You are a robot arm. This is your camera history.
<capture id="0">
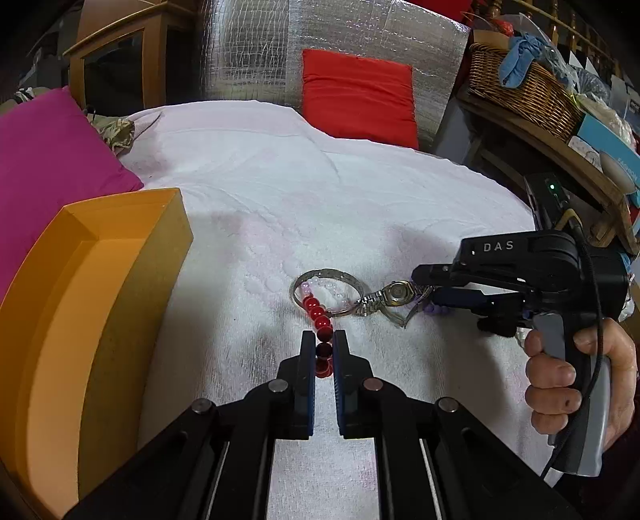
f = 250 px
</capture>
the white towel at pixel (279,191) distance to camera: 32cm
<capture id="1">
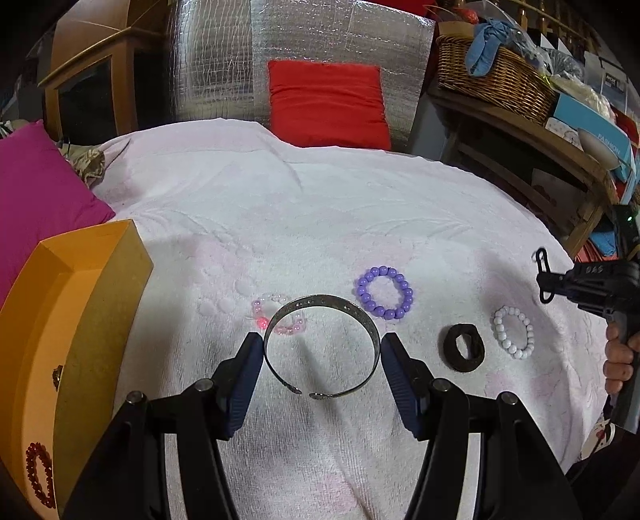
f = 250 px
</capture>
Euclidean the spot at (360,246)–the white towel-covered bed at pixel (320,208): 9cm
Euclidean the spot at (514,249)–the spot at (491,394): 29cm
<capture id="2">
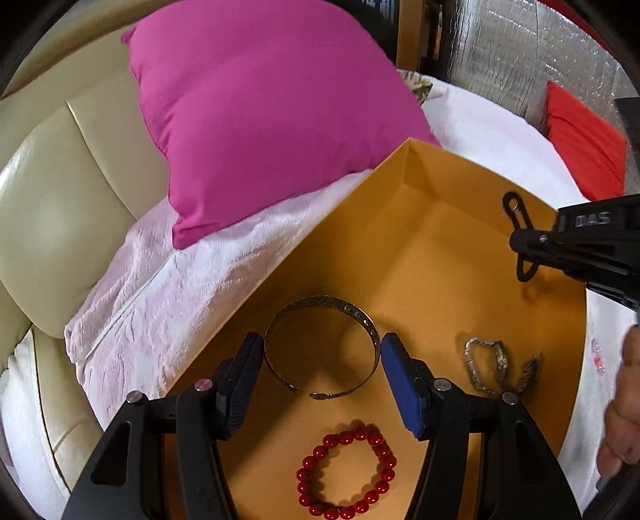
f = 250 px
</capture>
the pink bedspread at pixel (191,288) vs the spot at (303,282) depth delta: 3cm
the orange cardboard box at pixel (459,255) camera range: 20cm
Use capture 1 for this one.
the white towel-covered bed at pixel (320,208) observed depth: 32cm
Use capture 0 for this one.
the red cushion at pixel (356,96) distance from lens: 62cm
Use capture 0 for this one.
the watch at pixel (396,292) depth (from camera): 22cm
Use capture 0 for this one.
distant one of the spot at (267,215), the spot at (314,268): The spot at (267,215)
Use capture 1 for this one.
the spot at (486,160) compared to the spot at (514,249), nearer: The spot at (514,249)
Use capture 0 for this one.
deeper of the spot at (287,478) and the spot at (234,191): The spot at (234,191)
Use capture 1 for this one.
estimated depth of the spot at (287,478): 11cm
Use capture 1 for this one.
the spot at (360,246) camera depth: 27cm
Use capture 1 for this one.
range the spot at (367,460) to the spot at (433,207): 37cm
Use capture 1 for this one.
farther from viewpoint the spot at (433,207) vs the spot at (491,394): The spot at (433,207)
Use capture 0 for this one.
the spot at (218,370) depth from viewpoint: 15cm
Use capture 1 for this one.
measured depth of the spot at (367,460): 12cm
